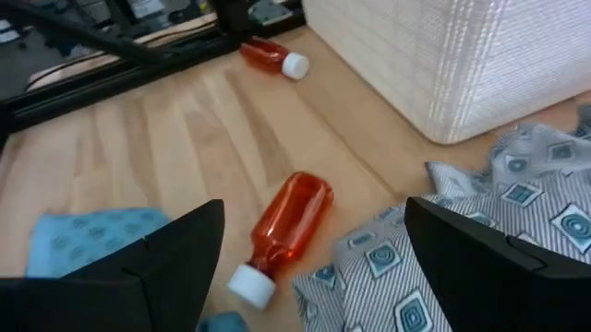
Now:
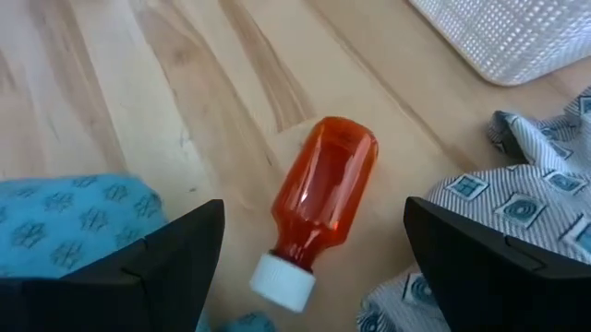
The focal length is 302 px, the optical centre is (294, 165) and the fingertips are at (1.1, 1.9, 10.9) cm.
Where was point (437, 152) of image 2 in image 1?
[387, 196]
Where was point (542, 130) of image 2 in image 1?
[472, 175]
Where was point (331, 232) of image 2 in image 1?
[290, 251]
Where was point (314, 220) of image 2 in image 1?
[279, 243]
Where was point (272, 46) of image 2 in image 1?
[273, 130]
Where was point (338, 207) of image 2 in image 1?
[298, 234]
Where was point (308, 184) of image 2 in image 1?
[278, 218]
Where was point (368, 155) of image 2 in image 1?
[324, 198]
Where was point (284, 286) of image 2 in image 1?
[252, 287]
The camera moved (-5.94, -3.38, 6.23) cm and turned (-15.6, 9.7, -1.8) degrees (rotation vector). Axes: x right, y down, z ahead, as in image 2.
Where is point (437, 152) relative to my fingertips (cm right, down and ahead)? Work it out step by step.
Match in image 1: (387, 196)
Lens distortion: small
Corrected for the turn = (387, 196) rotated by (15.6, -9.7, 1.8) degrees = (334, 115)
Parallax in x = 334 - 437 = -103 px
Pixels from centre = 334 - 294 = 40 px
Depth = (focal length × move right - pixels from centre × move ahead) / parallax = (302 × (-5.94) - 40 × 6.23) / (-103) = (-1793.88 - 249.2) / (-103) = -2043.08 / (-103) = 19.8 cm
Right of the camera = (x - centre x) × depth / focal length = (437 - 294) × 19.8 / 302 = 9.4 cm
Down from the camera = (y - centre y) × depth / focal length = (152 - 165) × 19.8 / 302 = -0.9 cm
From the fingertips = (right, down, depth) - fingertips = (9.4, -0.9, 19.8) - (1.1, 1.9, 10.9) = (8.3, -2.8, 8.9) cm
Between the fingers? no
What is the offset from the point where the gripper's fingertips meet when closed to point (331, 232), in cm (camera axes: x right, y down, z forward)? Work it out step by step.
Match in image 1: (290, 251)
Lens distortion: small
Corrected for the turn = (290, 251) rotated by (15.6, -9.7, 1.8) degrees = (238, 166)
Parallax in x = 238 - 331 = -93 px
Pixels from centre = 238 - 294 = -56 px
Depth = (focal length × move right - pixels from centre × move ahead) / parallax = (302 × (-5.94) - (-56) × 6.23) / (-93) = (-1793.88 - (-348.88)) / (-93) = -1445 / (-93) = 15.5 cm
Right of the camera = (x - centre x) × depth / focal length = (331 - 294) × 15.5 / 302 = 1.9 cm
Down from the camera = (y - centre y) × depth / focal length = (232 - 165) × 15.5 / 302 = 3.4 cm
From the fingertips = (right, down, depth) - fingertips = (1.9, 3.4, 15.5) - (1.1, 1.9, 10.9) = (0.8, 1.5, 4.6) cm
Between the fingers? no
